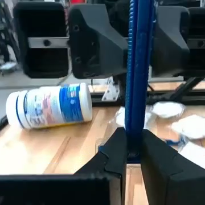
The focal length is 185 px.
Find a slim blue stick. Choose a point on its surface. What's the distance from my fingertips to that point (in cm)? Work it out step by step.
Where the fingertips would meet: at (132, 136), depth ≈ 11.0 cm
Slim blue stick: at (137, 74), depth ≈ 8.5 cm
Ahead = object depth − fingertip depth = 8.5 − 11.0 = -2.5 cm
Right of the fingertips ≈ 0.0 cm
Down from the fingertips ≈ -3.3 cm
Straight-line distance = √(ahead² + right² + down²) = √((-2.5)² + 0.0² + (-3.3)²) = 4.1 cm
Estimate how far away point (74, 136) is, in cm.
47.2
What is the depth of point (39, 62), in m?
0.17
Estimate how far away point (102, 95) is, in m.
0.62
